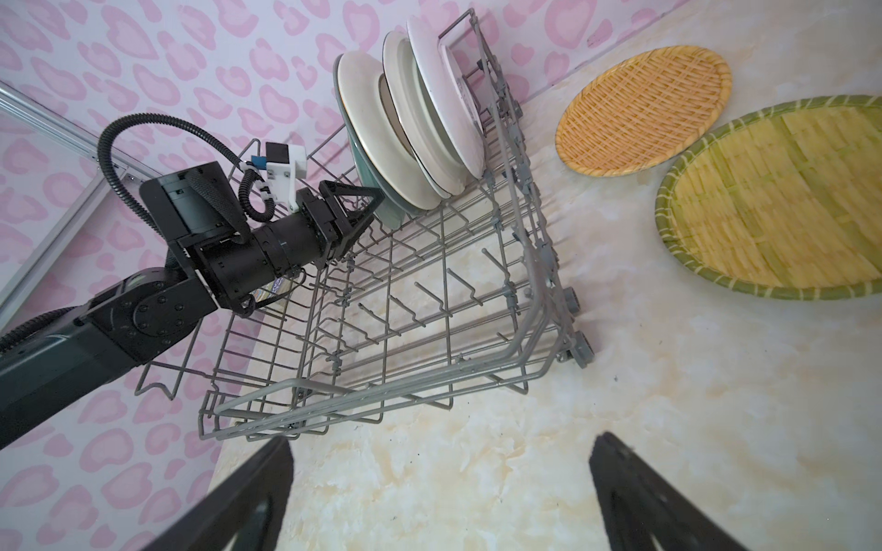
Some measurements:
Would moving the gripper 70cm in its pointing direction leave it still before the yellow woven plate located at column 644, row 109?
no

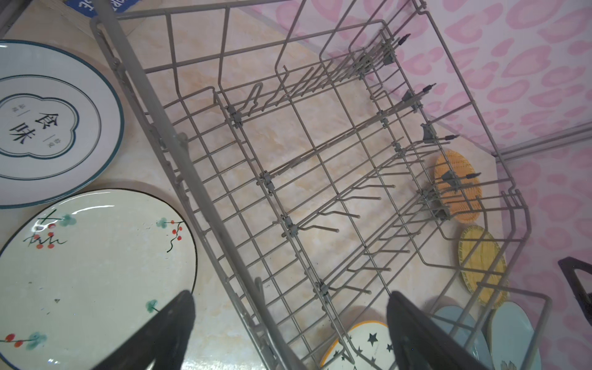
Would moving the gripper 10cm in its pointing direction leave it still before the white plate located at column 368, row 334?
yes

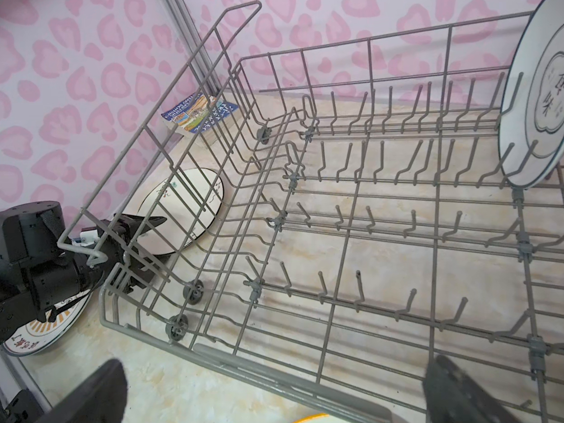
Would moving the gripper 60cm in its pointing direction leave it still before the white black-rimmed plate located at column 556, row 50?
no

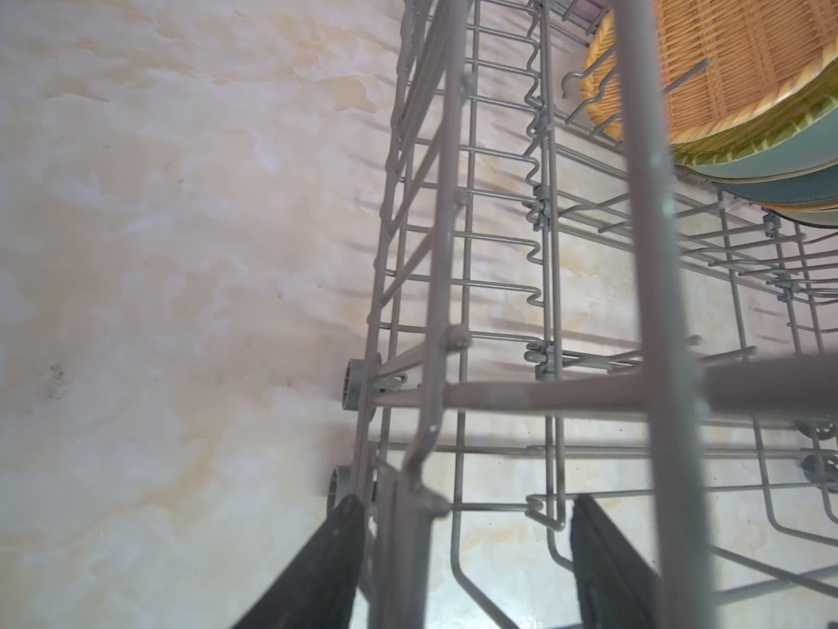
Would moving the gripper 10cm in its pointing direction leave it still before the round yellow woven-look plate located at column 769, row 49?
yes

